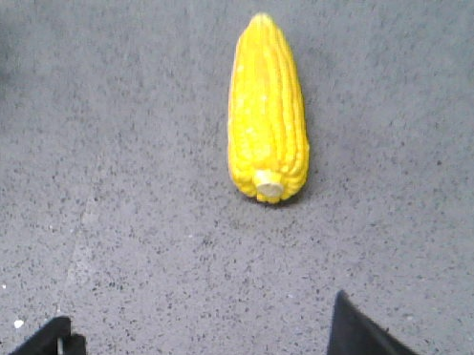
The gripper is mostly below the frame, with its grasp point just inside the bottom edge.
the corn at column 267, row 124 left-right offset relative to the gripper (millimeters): 40 to the right
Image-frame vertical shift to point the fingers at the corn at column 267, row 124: up
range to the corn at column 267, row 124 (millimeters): 288
